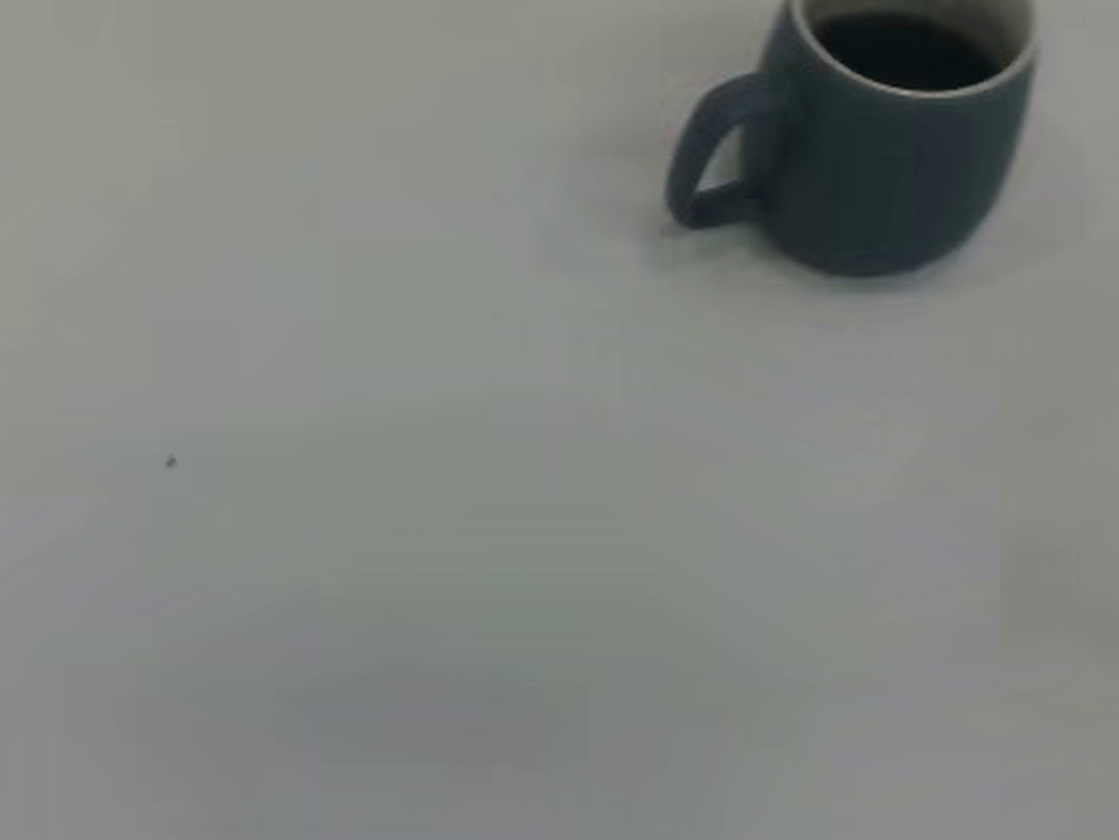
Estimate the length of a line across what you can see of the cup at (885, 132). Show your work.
True size ≈ 11.4 cm
Edges: (682, 132), (1022, 132)
Apparent size = 1022 - 682 = 340 px
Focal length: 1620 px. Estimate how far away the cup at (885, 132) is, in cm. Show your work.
Distance from the camera = focal length * true size / apparent size = 1620 * 11.4 / 340 = 54.3 cm
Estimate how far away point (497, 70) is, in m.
0.626
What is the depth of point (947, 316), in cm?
58.0
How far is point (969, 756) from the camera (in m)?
0.511
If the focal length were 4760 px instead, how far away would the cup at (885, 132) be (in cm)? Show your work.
Distance from the camera = focal length * true size / apparent size = 4760 * 11.4 / 340 = 159.6 cm
